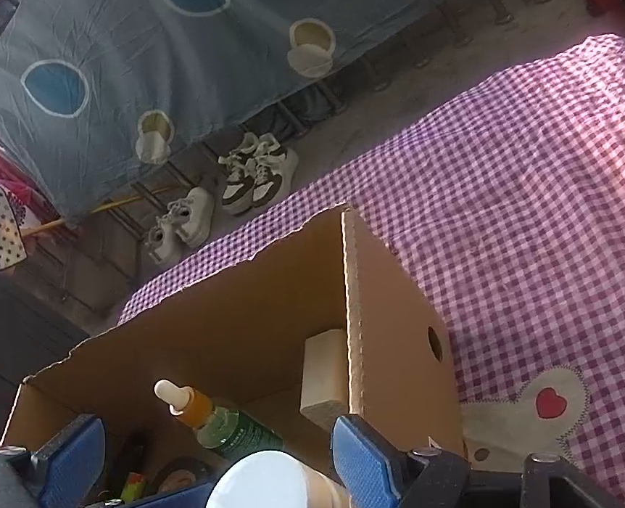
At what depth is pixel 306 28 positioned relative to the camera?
136.7 cm

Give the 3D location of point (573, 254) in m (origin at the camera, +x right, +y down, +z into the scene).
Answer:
(0.151, -0.002, 0.286)

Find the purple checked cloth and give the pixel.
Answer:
[588,236]

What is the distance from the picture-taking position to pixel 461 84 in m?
1.31

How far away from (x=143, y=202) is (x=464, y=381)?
1702mm

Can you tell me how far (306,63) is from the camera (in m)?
1.44

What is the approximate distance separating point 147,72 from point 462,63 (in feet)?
2.85

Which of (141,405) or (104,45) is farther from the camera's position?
(104,45)

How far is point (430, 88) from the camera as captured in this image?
4.542ft

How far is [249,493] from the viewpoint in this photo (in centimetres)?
18.1

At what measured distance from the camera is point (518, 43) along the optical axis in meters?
1.27

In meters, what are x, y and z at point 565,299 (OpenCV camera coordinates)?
(0.139, 0.022, 0.272)

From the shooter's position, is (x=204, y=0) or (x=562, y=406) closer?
(x=562, y=406)

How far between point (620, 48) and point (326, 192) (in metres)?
0.28

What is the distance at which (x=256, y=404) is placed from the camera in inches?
14.06

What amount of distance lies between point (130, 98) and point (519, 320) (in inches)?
57.01

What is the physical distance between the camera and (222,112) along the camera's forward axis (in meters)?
1.53
